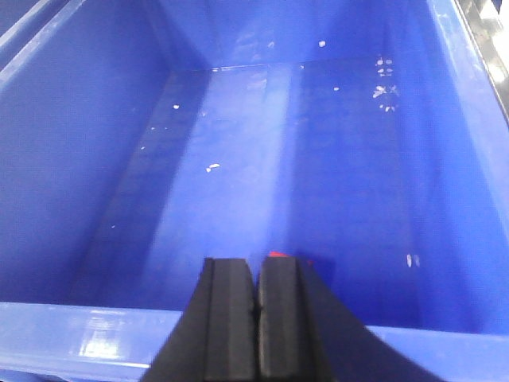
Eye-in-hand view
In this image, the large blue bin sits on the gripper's right.
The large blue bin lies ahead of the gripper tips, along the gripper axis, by 34.5 centimetres.
